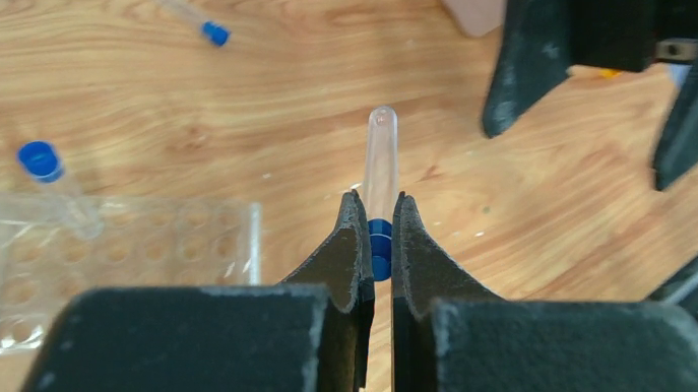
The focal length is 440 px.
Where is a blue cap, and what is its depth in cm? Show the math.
Location: (38, 157)
Opposite edges: (28, 143), (54, 181)
Size in pixels = √((54 - 28)² + (181 - 143)²) = 46 px
Physical size ≈ 1.9 cm
Distance = focal length × physical size / size in pixels = 440 × 1.9 / 46 = 18.2 cm
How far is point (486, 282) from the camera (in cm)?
38.2
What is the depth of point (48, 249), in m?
0.242
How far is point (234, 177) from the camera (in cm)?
30.4
